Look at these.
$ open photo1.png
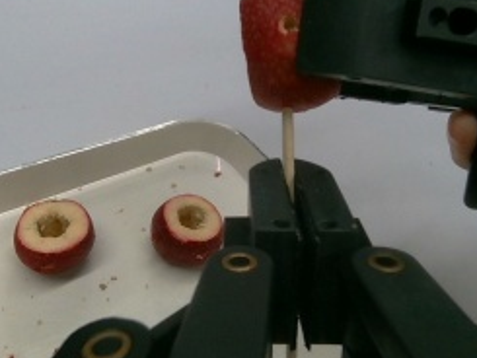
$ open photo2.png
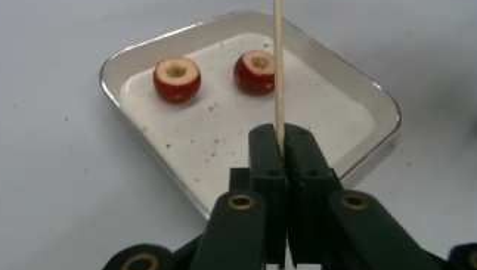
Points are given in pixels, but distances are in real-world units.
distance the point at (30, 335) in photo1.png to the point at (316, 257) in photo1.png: 0.126 m.
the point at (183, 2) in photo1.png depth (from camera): 0.373 m.
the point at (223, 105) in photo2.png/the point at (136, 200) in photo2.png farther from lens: The point at (223, 105) in photo2.png.
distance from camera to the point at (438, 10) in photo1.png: 0.077 m.
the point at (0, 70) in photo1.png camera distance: 0.254 m.
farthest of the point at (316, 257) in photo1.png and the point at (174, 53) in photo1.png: The point at (174, 53) in photo1.png.
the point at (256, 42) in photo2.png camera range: 0.259 m.
